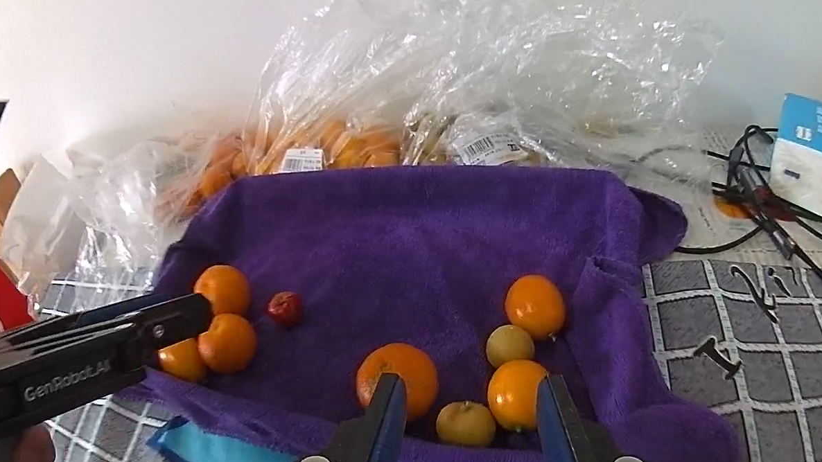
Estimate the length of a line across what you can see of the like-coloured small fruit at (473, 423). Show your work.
Actual span: about 2.7 cm
Edges: (436, 421), (496, 425)
Apparent span = sqrt((496 - 436)^2 + (425 - 421)^2) = 60 px
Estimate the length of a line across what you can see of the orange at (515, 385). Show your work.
Actual span: about 3.3 cm
Edges: (507, 429), (521, 359)
Apparent span = sqrt((521 - 507)^2 + (429 - 359)^2) = 71 px
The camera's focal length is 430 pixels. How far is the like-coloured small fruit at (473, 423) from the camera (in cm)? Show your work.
Distance from the camera = focal length * actual span / apparent span = 430 * 2.7 / 60 = 19.4 cm
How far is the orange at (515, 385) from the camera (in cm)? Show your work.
Distance from the camera = focal length * actual span / apparent span = 430 * 3.3 / 71 = 20.0 cm
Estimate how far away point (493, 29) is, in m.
0.331
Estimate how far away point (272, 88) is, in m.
0.372
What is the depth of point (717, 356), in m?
0.206
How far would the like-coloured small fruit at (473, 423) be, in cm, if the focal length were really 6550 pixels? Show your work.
Distance from the camera = focal length * actual span / apparent span = 6550 * 2.7 / 60 = 294.8 cm
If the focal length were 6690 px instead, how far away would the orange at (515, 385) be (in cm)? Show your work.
Distance from the camera = focal length * actual span / apparent span = 6690 * 3.3 / 71 = 310.9 cm
